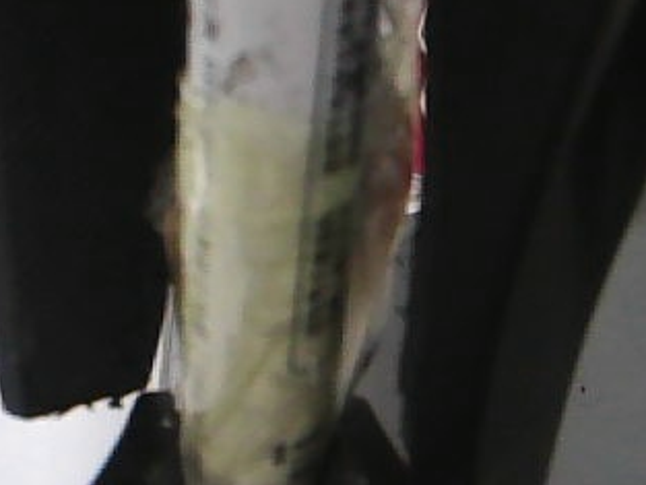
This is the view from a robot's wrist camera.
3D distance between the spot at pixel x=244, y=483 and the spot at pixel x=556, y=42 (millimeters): 51
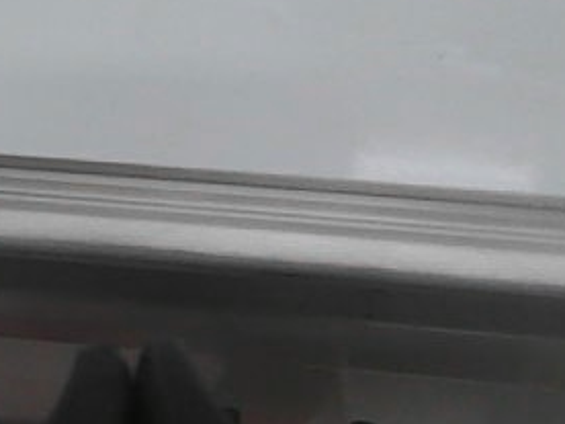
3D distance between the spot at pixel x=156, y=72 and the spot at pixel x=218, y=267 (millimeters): 42
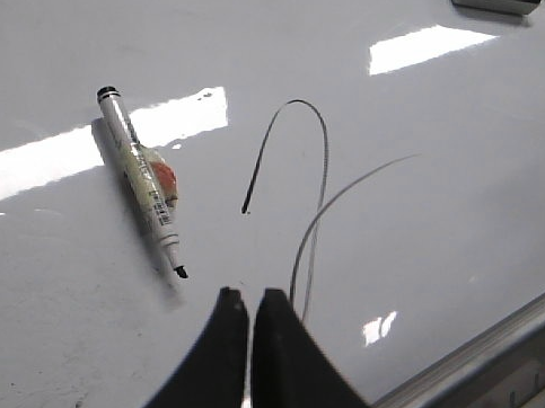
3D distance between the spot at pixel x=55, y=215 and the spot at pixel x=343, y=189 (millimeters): 204
